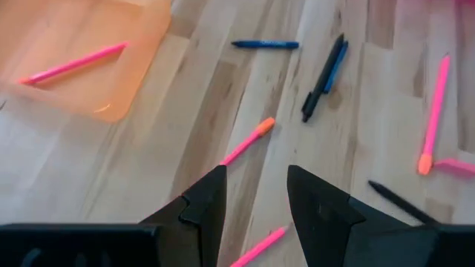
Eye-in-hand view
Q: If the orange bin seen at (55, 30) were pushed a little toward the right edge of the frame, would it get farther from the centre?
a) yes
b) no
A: b)
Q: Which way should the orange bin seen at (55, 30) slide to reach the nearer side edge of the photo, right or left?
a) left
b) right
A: a)
